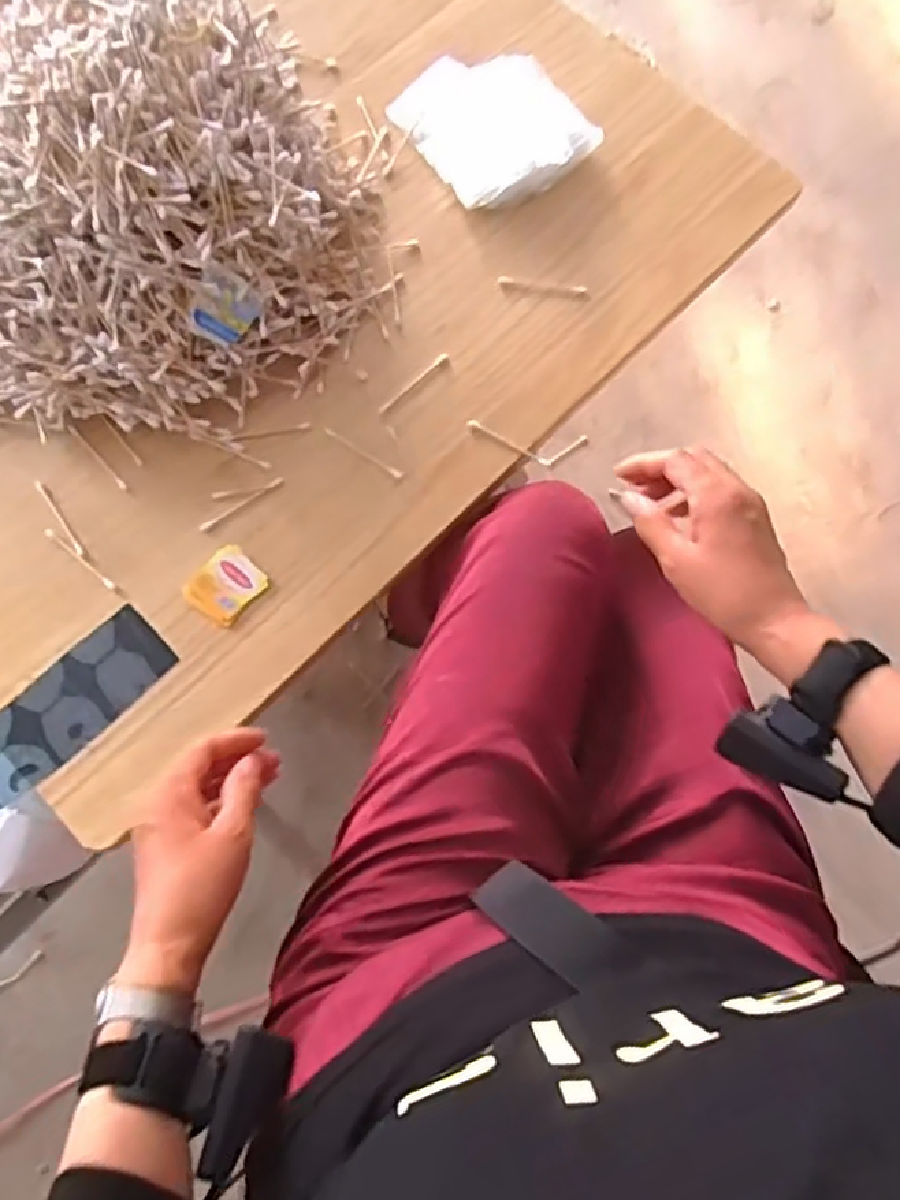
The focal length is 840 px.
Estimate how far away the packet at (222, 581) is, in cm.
62.2
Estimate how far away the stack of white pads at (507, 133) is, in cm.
73.5
